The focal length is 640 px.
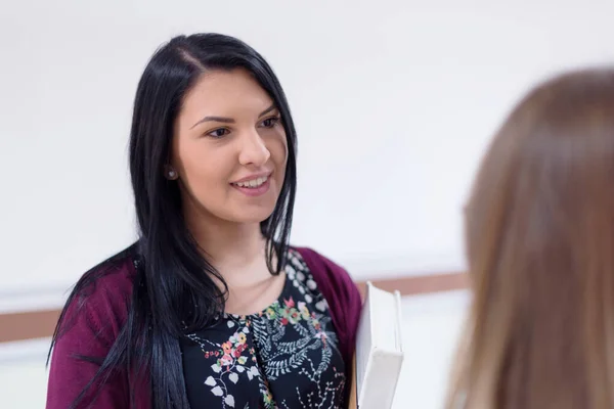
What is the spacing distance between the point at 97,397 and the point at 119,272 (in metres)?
0.18

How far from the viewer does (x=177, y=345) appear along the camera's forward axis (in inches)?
35.4

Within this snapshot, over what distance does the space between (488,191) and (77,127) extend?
103 centimetres

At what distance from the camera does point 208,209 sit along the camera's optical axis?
964 mm

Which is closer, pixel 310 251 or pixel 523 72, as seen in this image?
pixel 310 251

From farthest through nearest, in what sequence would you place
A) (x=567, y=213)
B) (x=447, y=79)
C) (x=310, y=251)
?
(x=447, y=79)
(x=310, y=251)
(x=567, y=213)

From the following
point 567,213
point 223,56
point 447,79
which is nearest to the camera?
point 567,213

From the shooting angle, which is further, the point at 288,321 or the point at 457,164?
the point at 457,164

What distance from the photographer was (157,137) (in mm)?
922

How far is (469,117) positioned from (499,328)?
130cm

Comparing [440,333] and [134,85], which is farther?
[440,333]

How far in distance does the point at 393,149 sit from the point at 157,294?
34.9 inches

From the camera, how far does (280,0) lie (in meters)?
1.46

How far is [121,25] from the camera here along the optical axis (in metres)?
1.33

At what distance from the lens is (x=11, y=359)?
131 cm

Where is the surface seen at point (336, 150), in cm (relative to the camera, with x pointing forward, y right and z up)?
(157, 7, 13)

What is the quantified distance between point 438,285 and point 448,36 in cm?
67

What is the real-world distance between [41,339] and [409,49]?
1.10 meters

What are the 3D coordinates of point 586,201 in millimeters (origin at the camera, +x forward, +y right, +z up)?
(461, 203, 2)

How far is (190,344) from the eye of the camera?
0.92 meters

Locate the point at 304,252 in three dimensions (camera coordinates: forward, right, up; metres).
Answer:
(1.15, 0.00, -0.09)

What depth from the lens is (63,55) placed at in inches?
50.7

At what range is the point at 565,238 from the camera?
0.47 m
